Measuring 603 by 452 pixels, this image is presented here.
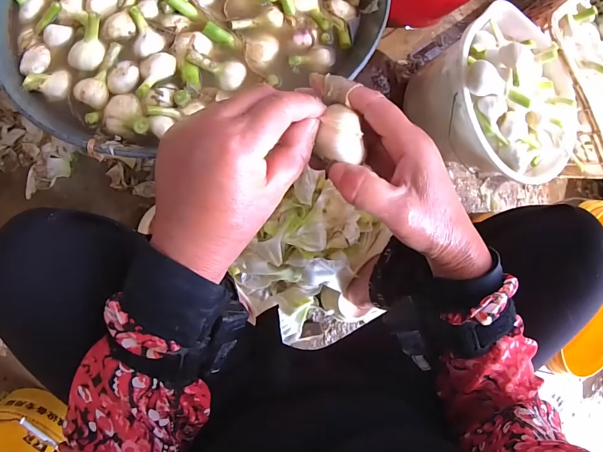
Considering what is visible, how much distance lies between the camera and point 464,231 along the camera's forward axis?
0.814 feet

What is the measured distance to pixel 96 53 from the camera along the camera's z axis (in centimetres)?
42.4

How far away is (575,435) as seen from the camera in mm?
957

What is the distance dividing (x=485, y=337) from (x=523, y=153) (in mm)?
342

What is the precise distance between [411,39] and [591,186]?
693mm

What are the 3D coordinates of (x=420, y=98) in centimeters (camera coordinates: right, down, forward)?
(21.3, -22.5, 61.6)

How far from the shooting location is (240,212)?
8.25 inches

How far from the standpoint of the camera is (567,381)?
91.3 cm

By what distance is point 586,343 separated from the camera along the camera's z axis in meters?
0.508

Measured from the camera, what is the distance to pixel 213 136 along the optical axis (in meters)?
0.194

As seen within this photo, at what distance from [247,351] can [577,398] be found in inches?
48.58

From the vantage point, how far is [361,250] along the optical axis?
615 mm

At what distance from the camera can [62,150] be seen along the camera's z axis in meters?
0.548

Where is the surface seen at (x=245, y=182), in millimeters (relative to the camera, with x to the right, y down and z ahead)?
(-31, -24, 203)

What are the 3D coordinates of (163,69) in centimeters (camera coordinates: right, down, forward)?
(-18.2, -21.2, 44.9)
